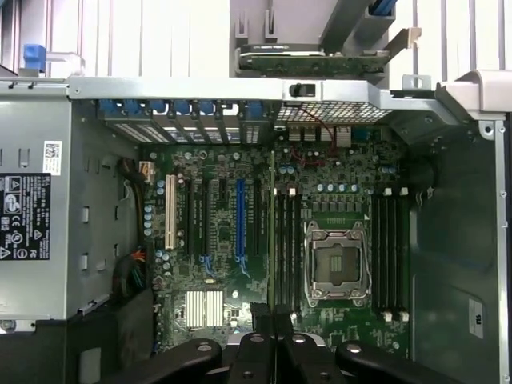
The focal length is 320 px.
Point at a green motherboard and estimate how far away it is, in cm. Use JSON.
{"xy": [242, 219], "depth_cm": 37.2}
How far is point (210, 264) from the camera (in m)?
0.38
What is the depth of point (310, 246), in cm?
38.0
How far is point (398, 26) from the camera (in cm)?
41.7
